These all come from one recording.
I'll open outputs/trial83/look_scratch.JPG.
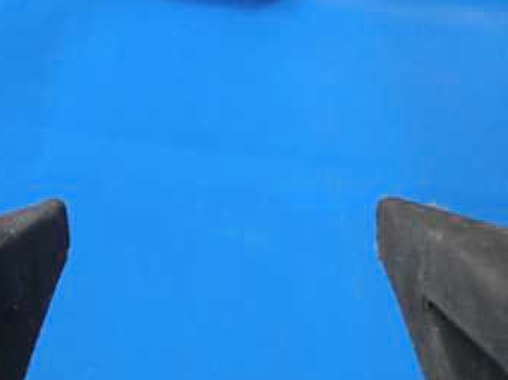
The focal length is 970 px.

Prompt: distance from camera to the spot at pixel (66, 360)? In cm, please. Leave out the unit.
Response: 46.6

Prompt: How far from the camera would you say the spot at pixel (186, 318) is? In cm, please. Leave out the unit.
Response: 49.8

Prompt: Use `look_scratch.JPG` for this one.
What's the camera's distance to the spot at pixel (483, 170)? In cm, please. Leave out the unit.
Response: 61.9

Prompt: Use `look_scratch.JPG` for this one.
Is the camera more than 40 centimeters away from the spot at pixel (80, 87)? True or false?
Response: true

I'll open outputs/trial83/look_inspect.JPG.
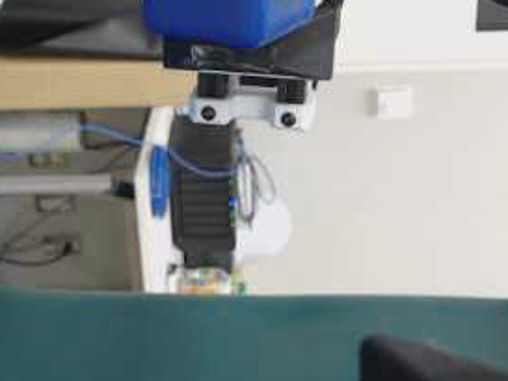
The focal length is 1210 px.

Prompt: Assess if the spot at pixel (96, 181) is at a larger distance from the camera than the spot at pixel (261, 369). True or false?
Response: true

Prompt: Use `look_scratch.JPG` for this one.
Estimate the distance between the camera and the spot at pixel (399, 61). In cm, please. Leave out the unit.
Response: 68.5

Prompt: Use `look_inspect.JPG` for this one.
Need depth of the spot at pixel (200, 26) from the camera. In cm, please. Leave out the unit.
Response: 35.9

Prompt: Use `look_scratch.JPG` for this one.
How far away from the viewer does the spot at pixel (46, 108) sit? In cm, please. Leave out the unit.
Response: 59.7

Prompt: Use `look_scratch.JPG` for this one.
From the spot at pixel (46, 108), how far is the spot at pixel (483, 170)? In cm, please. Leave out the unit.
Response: 27.6

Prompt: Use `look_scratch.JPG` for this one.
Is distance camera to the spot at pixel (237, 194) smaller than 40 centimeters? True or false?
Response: false

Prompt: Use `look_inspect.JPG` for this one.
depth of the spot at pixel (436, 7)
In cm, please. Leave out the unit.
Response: 272.7

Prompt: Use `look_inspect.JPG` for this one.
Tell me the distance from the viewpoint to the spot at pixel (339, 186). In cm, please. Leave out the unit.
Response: 283.3

